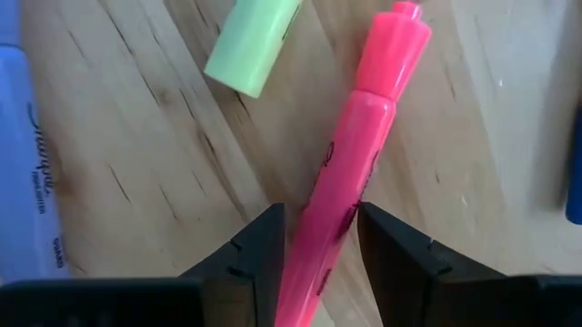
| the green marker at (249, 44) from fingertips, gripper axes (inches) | left by 1, up by 2 and back by 0 |
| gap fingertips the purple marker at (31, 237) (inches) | 4 |
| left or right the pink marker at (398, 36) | right |
